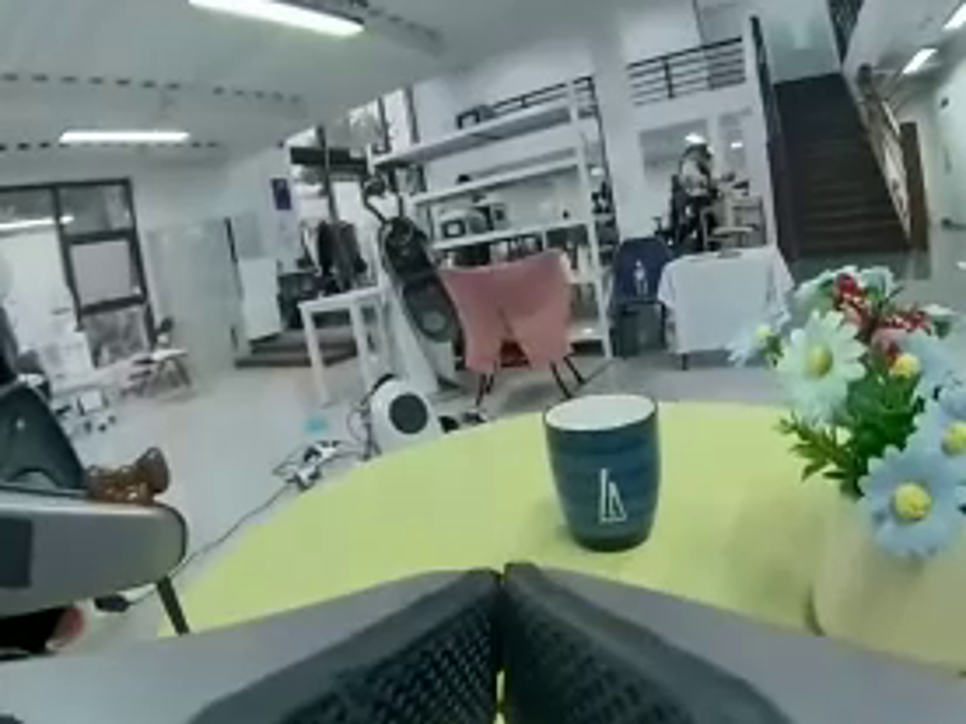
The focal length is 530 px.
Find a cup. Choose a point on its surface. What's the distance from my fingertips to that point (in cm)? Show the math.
Where the fingertips would meet: pixel (468, 556), depth ≈ 10.7 cm
Cup: pixel (600, 466), depth ≈ 34.3 cm
Ahead = object depth − fingertip depth = 34.3 − 10.7 = 23.6 cm
Right of the fingertips ≈ 7.3 cm
Down from the fingertips ≈ 5.4 cm
Total distance = √(ahead² + right² + down²) = √(23.6² + 7.3² + 5.4²) = 25.3 cm
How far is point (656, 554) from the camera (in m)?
0.362
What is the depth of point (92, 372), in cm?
512.1
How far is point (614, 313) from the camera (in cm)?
403.0
